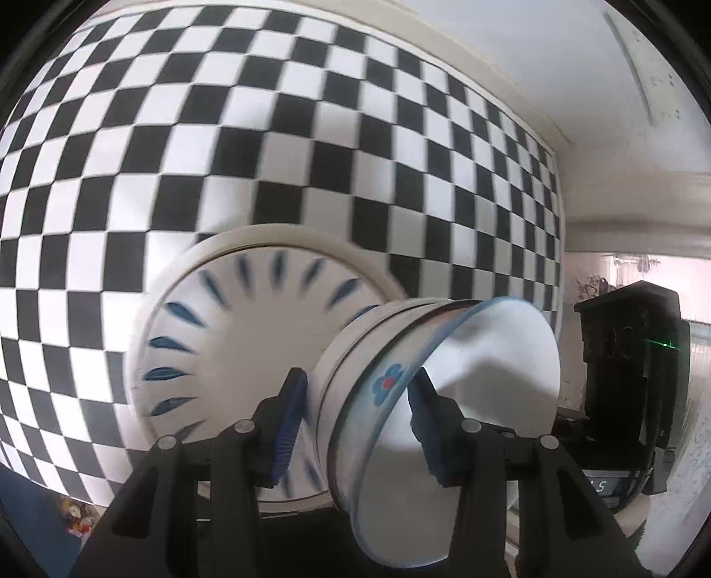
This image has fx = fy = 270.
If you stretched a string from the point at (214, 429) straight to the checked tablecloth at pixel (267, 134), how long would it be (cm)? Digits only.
20.3
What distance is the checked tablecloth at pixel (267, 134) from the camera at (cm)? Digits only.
15.6
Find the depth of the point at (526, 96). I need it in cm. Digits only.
24.2
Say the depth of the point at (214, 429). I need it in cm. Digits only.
15.1
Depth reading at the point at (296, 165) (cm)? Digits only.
16.8
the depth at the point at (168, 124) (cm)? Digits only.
12.4
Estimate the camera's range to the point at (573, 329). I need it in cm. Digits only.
43.4
